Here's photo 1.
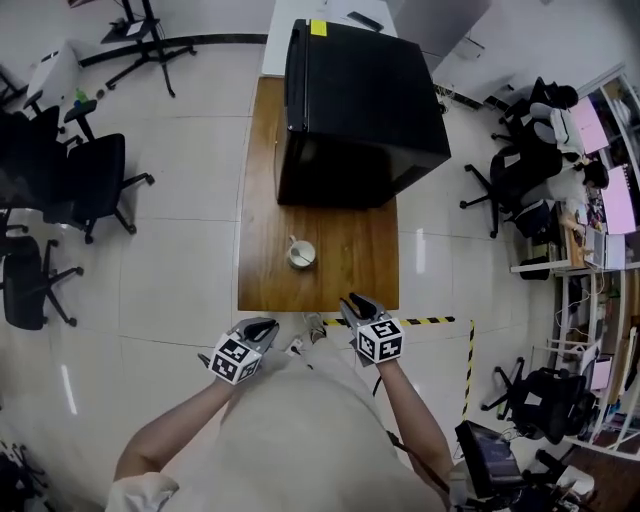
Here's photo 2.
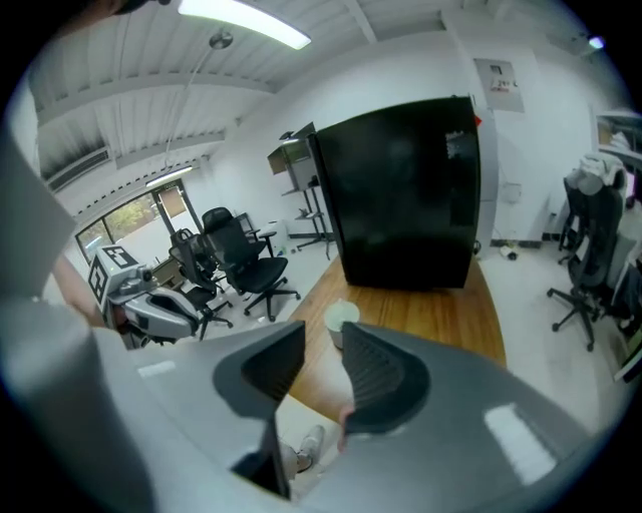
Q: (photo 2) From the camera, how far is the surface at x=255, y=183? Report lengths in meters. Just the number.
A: 2.99
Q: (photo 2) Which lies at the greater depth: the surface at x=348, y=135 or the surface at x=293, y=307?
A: surface at x=293, y=307
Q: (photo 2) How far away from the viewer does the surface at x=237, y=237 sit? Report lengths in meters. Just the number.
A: 1.53
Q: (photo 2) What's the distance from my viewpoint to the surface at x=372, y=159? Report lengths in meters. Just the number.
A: 0.29
